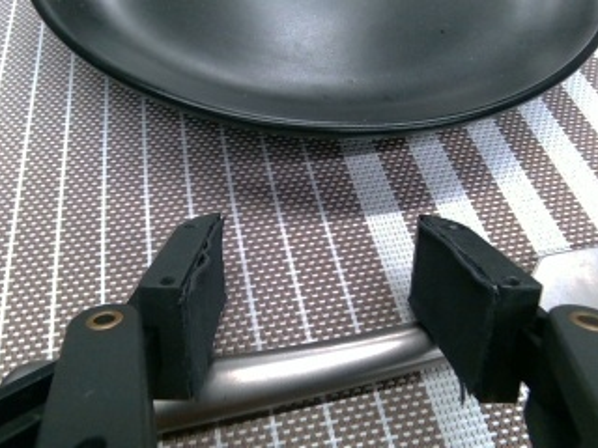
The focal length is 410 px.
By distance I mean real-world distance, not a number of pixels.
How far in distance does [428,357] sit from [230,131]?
0.299 feet

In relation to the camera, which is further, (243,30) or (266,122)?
(243,30)

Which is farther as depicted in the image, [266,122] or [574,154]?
[574,154]

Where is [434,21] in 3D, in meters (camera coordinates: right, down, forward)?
(0.052, -0.078, 0.157)

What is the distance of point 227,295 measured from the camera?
107 mm

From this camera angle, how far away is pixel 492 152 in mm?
137

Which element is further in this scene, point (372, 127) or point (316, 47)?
point (316, 47)

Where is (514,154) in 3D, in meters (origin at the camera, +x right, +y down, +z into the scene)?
(0.072, -0.023, 0.138)

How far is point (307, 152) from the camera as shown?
13.3 centimetres

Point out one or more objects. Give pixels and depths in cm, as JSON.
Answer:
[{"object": "steel handle", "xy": [309, 366], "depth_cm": 9.5}, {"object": "black plate", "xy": [327, 56], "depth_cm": 14.5}]

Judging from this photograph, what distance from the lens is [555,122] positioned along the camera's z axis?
0.146 metres

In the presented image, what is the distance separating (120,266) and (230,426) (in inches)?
2.03

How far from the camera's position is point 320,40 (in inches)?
5.92

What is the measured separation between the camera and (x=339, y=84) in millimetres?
137

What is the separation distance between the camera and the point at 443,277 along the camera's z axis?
0.265 feet

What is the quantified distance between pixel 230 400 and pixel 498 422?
6.3cm

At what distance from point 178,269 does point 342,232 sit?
59 millimetres

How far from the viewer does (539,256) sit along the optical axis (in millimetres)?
119
